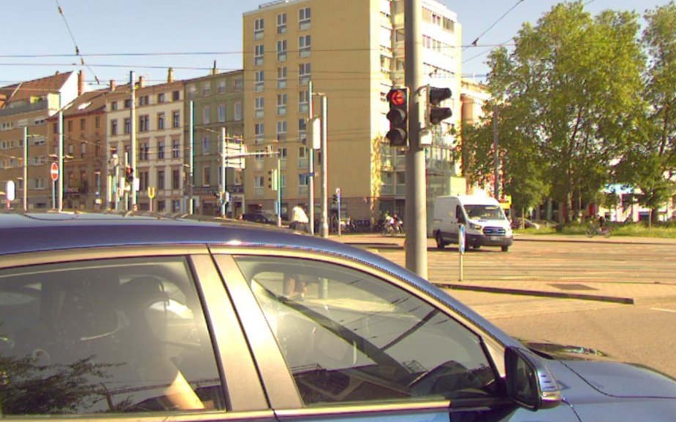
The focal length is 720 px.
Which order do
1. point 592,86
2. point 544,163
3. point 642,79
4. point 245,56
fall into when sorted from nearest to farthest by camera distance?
point 592,86
point 642,79
point 544,163
point 245,56

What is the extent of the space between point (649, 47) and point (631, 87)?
454 centimetres

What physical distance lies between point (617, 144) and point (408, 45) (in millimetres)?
59821

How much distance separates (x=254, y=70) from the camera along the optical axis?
250 ft

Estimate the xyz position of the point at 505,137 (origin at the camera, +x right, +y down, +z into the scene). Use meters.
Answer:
(14.66, -6.34, 68.14)

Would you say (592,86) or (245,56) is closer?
(592,86)

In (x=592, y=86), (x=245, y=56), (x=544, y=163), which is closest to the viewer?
(x=592, y=86)

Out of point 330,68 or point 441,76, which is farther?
point 441,76

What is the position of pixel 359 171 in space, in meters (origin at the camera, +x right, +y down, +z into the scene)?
(1.83, -3.60, 69.57)

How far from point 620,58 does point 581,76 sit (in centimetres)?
300

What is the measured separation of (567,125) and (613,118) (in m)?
11.2

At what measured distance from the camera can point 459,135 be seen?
7196cm

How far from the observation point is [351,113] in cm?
6995

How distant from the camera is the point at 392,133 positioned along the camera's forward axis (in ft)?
34.5

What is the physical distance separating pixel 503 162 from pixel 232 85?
29810mm

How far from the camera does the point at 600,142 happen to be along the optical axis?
70873 millimetres

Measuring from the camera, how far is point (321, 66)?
71.9 meters

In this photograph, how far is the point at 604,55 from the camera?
2488 inches

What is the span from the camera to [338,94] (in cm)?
7078

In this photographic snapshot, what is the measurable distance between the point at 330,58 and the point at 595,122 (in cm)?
2587

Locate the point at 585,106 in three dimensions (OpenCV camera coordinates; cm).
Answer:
(2109, -871, 6707)

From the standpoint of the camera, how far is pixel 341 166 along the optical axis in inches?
2777
